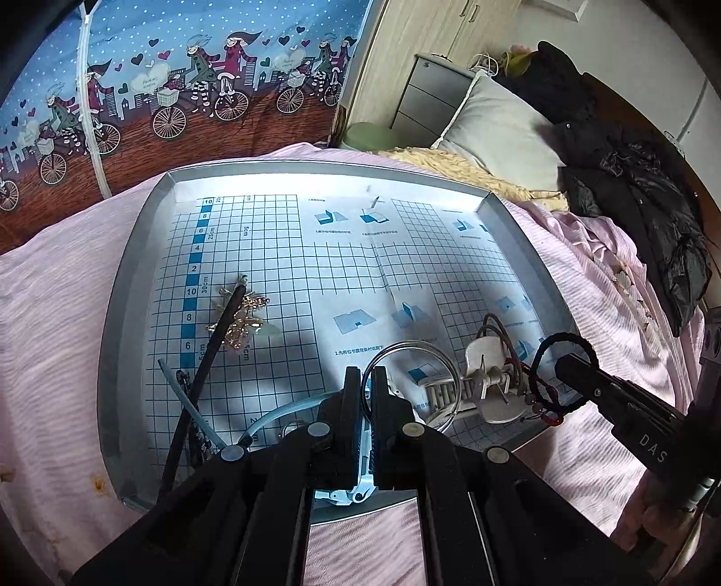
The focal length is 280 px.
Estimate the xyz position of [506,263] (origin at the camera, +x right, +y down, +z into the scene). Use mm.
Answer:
(160, -45, 275)

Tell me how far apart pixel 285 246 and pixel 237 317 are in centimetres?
7.2

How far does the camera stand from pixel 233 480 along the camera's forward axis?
0.055 metres

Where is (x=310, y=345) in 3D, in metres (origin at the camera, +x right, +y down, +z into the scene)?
(-0.032, 0.026, 0.168)

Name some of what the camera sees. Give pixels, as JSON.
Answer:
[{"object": "silver bangle", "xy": [408, 345]}, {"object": "black braided cord bracelet", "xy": [565, 345]}]

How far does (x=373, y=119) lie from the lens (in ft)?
2.977

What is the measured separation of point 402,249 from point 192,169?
20.0cm

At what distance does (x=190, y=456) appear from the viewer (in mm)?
110

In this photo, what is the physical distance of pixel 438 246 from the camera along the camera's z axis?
0.248m

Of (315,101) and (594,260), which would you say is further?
(315,101)

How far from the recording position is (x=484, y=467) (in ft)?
0.199

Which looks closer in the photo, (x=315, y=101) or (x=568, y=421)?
(x=568, y=421)

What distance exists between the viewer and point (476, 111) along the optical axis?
0.518 meters

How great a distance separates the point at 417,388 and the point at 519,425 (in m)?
0.085

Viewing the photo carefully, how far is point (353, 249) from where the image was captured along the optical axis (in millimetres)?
219

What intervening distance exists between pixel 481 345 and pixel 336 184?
0.192 meters

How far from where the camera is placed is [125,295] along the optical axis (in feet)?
0.417

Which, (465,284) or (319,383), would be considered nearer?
(319,383)
